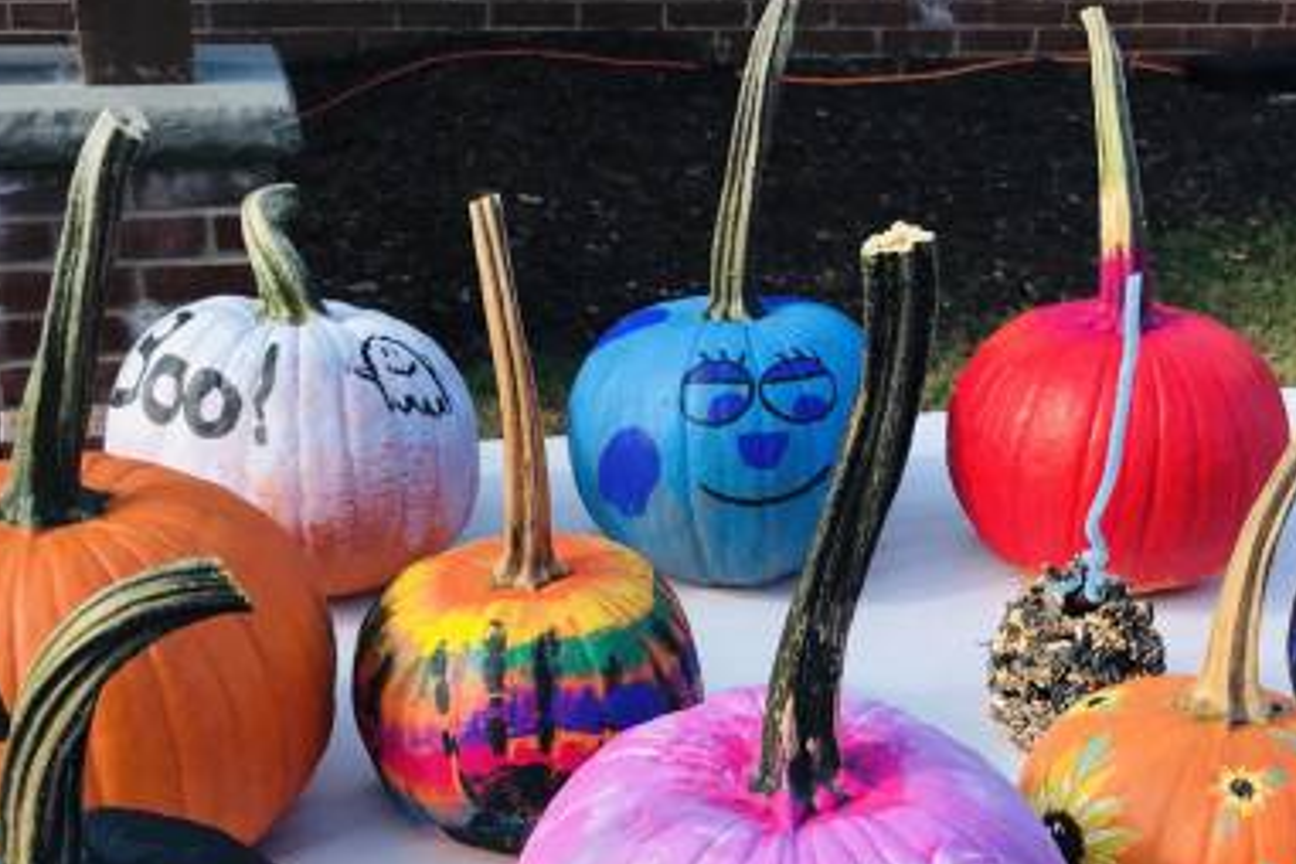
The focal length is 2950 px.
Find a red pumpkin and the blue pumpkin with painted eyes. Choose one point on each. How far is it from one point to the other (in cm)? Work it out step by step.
Red pumpkin: at (1073, 403), depth ≈ 133.4 cm
Blue pumpkin with painted eyes: at (719, 389), depth ≈ 131.9 cm
Offset across the image ≈ 16.0 cm
Depth offset = 133.4 - 131.9 = 1.5 cm
Straight-line distance = sqrt(offset across the image^2 + depth offset^2) = sqrt(16.0^2 + 1.5^2) = 16.1 cm
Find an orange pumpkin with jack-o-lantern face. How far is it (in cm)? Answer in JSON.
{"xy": [35, 569], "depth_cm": 107.3}
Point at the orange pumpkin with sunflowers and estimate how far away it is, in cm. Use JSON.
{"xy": [1233, 814], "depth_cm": 103.4}
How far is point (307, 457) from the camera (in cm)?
128.3
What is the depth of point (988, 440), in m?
1.364
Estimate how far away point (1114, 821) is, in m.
1.047
